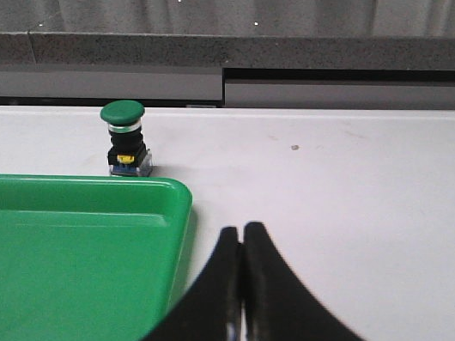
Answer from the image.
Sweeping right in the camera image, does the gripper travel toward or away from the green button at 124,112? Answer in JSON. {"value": "away from"}
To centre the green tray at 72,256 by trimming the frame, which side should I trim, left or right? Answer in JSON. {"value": "right"}
